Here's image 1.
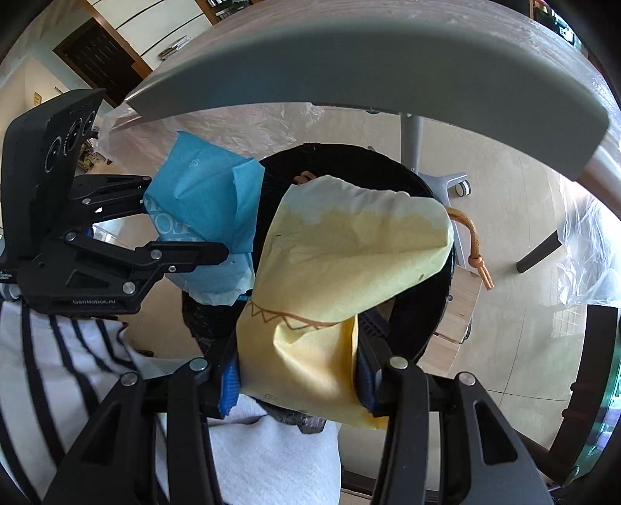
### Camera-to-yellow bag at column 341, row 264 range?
88 mm

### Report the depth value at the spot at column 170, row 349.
992 mm

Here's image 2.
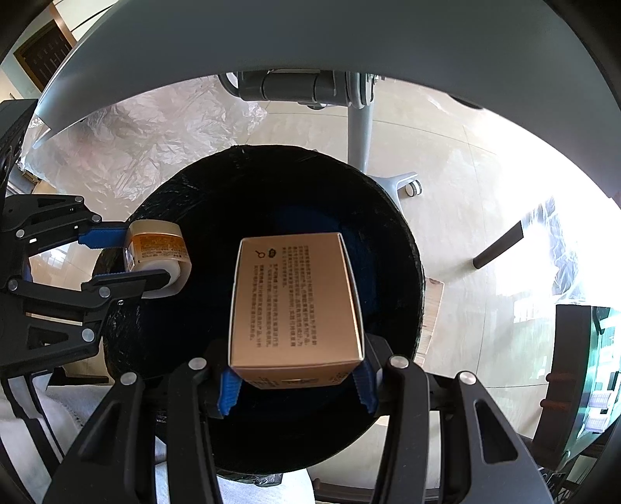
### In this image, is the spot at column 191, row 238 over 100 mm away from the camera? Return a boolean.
true

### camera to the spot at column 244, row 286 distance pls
85 mm

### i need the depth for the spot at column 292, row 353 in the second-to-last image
82 mm

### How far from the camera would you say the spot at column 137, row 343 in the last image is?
153 mm

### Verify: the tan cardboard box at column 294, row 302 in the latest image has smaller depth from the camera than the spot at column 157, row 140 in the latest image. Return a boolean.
true

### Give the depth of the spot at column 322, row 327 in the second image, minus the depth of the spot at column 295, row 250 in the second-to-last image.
-23 mm

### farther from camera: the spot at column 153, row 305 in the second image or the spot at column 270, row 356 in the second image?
the spot at column 153, row 305 in the second image

